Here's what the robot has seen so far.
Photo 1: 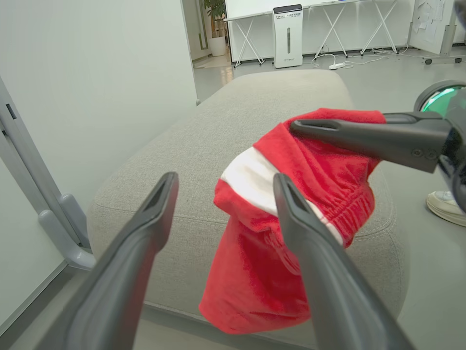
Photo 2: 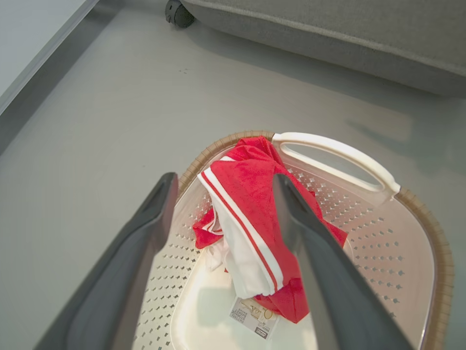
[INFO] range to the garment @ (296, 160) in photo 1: 15 centimetres.
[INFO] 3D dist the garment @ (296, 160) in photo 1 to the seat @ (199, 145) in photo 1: 37 centimetres.
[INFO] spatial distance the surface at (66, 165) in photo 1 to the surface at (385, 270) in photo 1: 73 centimetres.
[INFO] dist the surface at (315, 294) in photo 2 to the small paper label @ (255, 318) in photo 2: 29 centimetres.
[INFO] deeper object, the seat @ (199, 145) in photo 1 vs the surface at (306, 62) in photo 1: The surface at (306, 62) in photo 1.
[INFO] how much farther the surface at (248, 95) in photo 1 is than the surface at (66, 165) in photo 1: 14 centimetres.
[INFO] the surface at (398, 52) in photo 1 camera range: 277 centimetres.
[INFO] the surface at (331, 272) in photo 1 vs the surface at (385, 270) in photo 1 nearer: The surface at (331, 272) in photo 1.
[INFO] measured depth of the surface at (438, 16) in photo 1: 204 centimetres.
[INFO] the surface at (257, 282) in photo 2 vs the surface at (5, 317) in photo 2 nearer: The surface at (257, 282) in photo 2.
